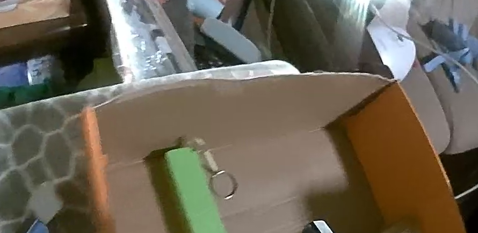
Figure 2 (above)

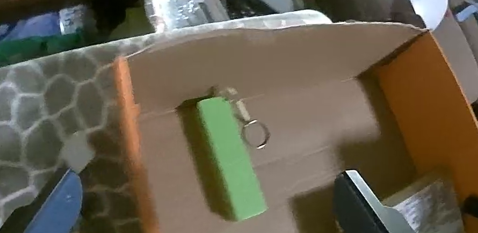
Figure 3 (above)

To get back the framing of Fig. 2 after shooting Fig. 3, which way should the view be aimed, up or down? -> up
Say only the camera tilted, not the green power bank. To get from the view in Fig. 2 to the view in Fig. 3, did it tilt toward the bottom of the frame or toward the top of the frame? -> toward the bottom of the frame
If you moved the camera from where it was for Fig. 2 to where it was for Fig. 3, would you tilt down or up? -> down
